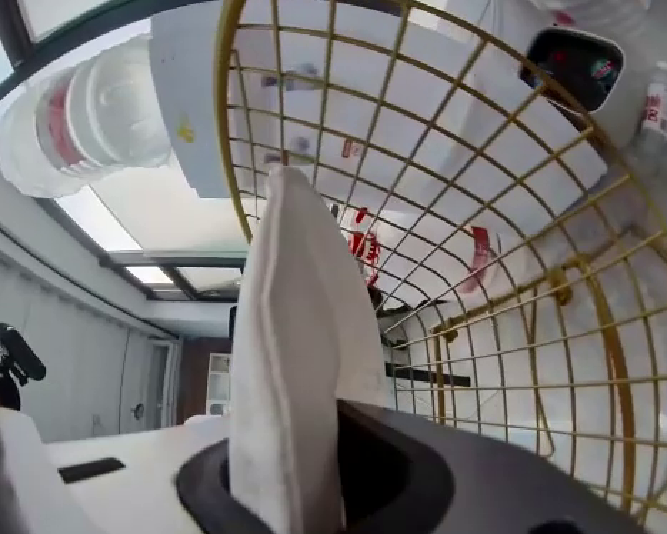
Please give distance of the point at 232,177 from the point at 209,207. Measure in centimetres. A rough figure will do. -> 129
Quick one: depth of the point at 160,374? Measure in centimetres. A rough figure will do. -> 269
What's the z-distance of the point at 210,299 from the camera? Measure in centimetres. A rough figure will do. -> 250
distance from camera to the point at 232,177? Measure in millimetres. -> 252
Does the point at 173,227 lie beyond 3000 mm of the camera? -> no
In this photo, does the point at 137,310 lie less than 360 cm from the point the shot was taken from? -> yes
